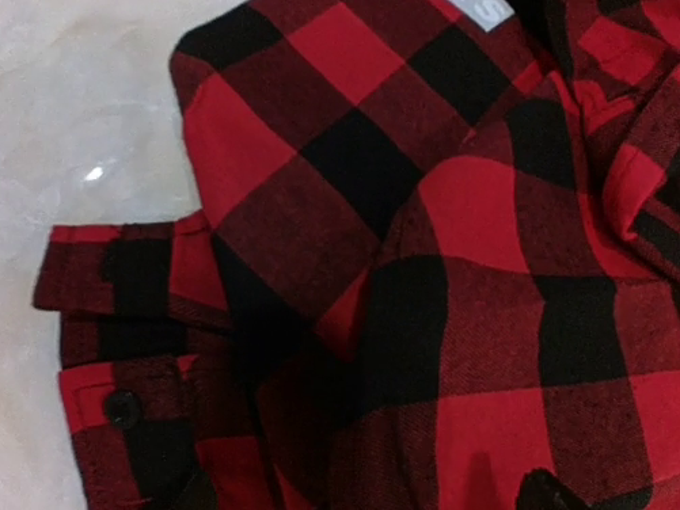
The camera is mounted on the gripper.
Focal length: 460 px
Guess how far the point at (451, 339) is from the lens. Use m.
0.120 m
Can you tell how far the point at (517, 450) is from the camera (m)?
0.117 m
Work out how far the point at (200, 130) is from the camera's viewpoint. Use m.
0.135 m
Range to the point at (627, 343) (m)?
0.140 m
